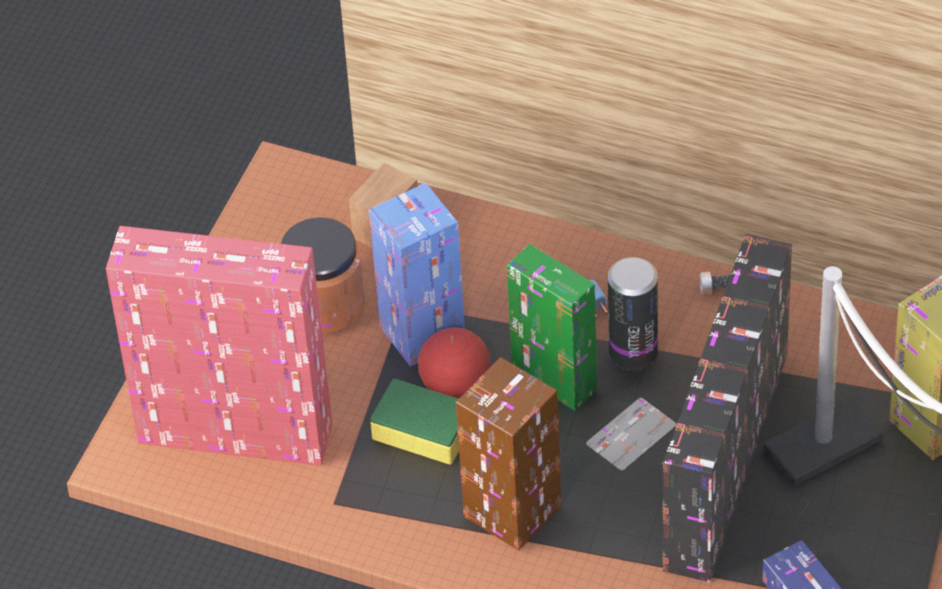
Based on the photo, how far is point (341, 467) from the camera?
376.3 cm

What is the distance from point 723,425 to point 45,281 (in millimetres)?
1665

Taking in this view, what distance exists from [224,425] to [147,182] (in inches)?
54.64

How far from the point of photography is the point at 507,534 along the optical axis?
12.050 feet

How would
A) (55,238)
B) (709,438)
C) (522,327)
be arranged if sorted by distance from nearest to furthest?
(709,438) → (522,327) → (55,238)

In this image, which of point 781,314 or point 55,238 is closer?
point 781,314

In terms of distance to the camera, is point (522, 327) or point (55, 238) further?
point (55, 238)

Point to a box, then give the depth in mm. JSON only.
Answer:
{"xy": [221, 344], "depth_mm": 3634}

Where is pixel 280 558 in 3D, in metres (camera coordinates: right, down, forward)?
(-0.200, 0.277, 3.718)

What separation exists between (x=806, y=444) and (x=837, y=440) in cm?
3.3

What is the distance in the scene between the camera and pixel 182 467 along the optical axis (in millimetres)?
3772

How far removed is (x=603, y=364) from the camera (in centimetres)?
383.7

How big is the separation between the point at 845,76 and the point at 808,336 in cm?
33.6

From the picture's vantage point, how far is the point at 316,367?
3678mm

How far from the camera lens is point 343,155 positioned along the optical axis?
5.098 meters

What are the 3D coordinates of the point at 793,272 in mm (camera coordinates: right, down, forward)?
(392, -27, 4297)

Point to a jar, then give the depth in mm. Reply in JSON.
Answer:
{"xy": [333, 269], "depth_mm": 3808}

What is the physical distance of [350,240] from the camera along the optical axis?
3.833 meters

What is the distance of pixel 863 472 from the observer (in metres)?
3.728
